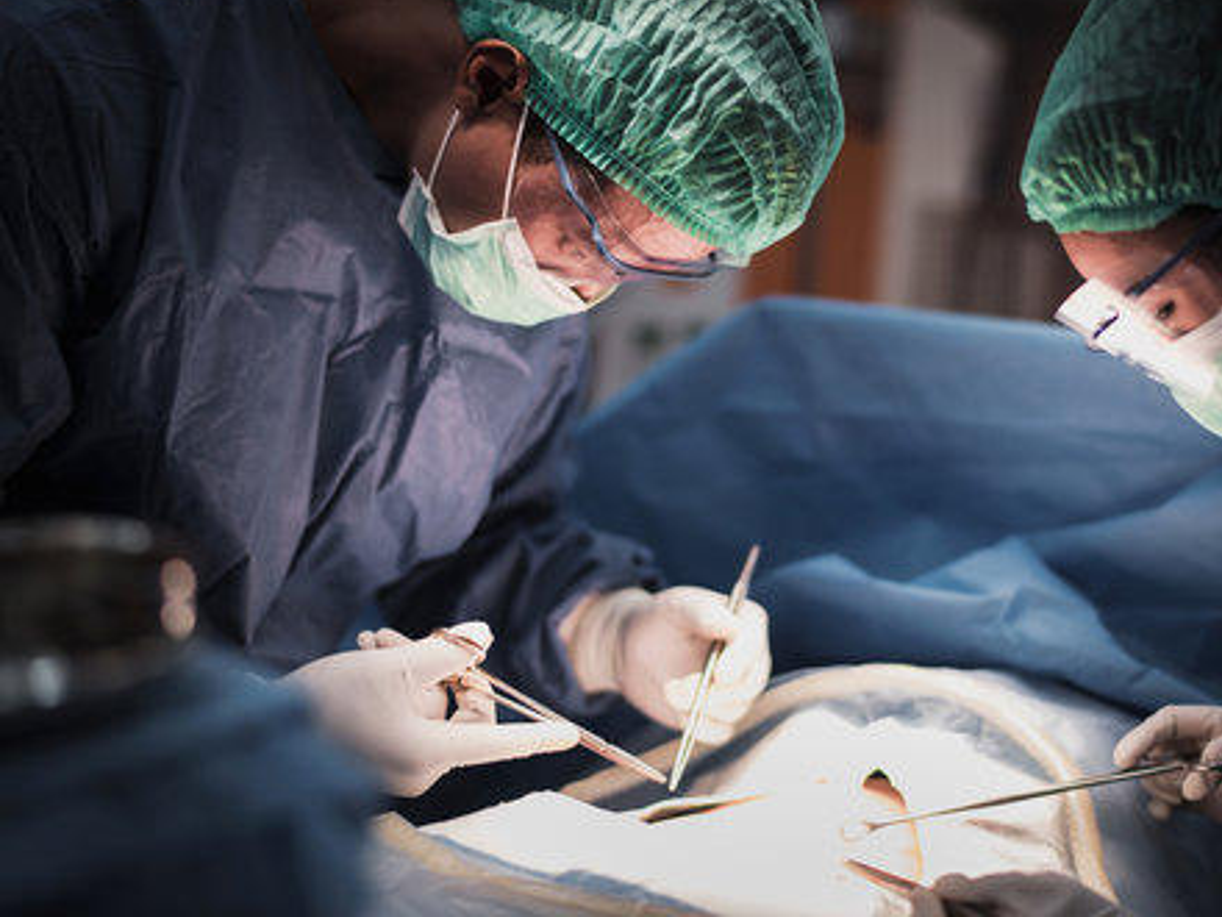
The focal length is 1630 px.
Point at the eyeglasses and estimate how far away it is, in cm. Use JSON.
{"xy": [623, 237], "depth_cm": 81.8}
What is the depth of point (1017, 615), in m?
0.949
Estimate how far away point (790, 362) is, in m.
1.130
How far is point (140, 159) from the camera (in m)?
0.800
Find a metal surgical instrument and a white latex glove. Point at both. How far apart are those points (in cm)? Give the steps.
Metal surgical instrument: at (1048, 790), depth ~ 78.5 cm
White latex glove: at (415, 709), depth ~ 78.1 cm
Difference in the image plane ~ 30.6 cm
Depth difference = 78.5 - 78.1 = 0.4 cm
Straight-line distance = sqrt(difference in the image plane**2 + depth difference**2) = sqrt(30.6**2 + 0.4**2) = 30.6 cm
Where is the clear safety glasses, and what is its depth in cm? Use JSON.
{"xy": [1137, 323], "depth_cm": 76.0}
